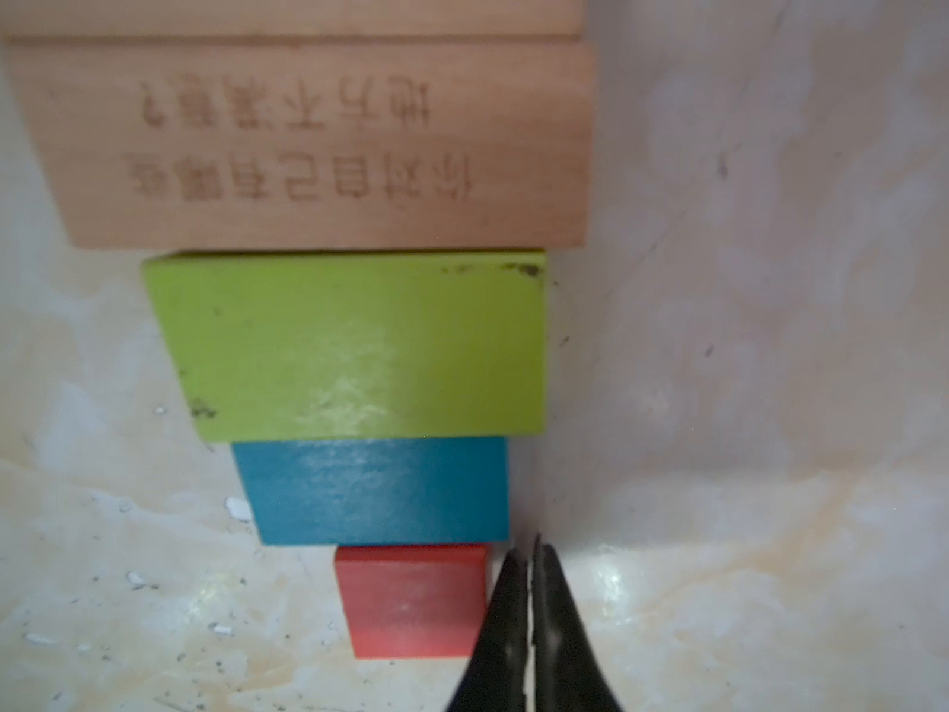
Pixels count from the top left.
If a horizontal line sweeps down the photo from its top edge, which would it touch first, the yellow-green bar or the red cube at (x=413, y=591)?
the yellow-green bar
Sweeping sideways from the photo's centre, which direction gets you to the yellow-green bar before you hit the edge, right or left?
left
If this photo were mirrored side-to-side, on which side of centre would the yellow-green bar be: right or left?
right
